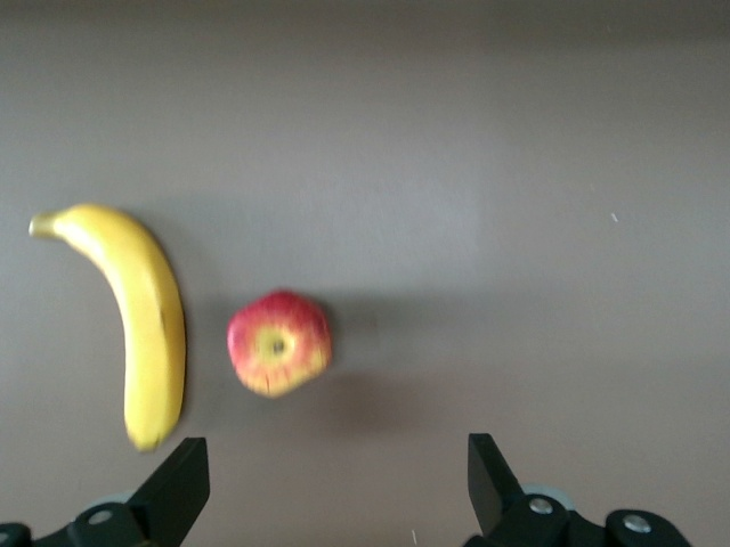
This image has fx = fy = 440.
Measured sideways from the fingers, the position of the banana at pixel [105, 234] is 0.17 metres to the left.
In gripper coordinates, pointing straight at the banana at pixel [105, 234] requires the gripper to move up.
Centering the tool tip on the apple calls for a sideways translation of 0.05 metres to the left.
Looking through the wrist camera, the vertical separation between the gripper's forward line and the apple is 0.01 metres up.
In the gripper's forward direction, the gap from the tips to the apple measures 0.12 metres.
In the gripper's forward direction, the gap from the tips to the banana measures 0.15 metres.
